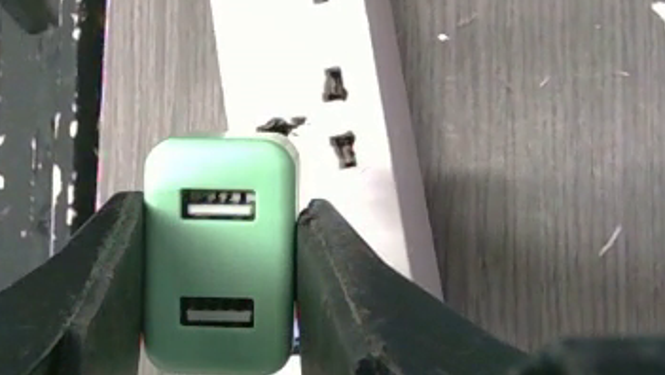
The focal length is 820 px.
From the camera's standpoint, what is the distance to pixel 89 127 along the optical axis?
0.306m

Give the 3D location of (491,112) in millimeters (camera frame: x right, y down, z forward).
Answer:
(47, -23, 253)

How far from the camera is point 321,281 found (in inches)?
4.20

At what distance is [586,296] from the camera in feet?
0.801

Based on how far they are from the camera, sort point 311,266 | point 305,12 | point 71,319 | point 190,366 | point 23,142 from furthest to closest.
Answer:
point 23,142 → point 305,12 → point 190,366 → point 311,266 → point 71,319

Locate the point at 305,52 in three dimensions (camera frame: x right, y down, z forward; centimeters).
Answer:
(-0.8, -4.0, 24.0)

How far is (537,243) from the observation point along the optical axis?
0.815ft

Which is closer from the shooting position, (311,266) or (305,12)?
(311,266)

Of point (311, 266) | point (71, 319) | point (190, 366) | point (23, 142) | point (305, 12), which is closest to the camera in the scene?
point (71, 319)

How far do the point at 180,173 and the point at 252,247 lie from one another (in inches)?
0.66

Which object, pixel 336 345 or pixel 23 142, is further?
pixel 23 142

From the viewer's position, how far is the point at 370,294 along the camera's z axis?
0.099m

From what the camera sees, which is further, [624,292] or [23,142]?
[23,142]

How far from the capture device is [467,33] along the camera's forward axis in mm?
256

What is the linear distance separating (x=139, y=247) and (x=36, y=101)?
0.679ft

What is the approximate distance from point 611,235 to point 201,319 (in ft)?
0.477

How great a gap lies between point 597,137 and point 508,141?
0.024 metres

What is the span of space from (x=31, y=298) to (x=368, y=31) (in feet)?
0.523

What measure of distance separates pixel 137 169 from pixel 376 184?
10.3cm

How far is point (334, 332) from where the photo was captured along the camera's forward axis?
90 millimetres

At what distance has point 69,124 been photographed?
30.4 cm

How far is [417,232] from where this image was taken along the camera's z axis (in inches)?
9.61

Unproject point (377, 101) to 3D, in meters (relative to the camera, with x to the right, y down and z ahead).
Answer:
(0.012, -0.025, 0.233)
